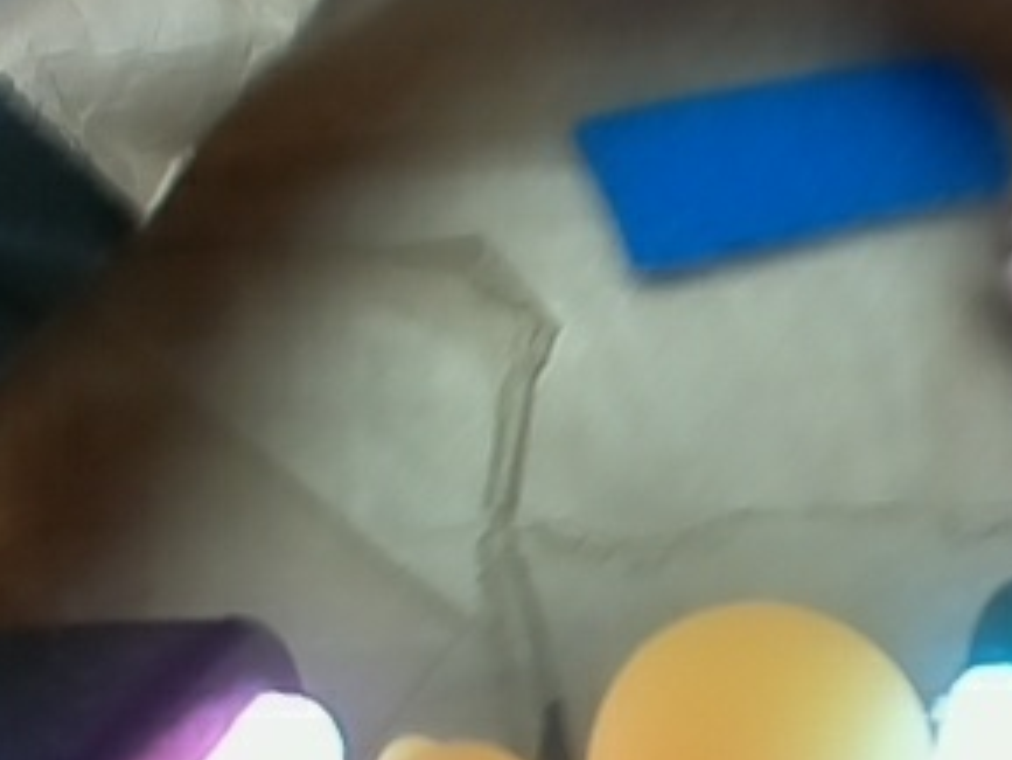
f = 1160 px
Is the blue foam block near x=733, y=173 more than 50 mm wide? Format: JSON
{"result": false}
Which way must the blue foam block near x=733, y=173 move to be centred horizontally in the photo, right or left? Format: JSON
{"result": "left"}
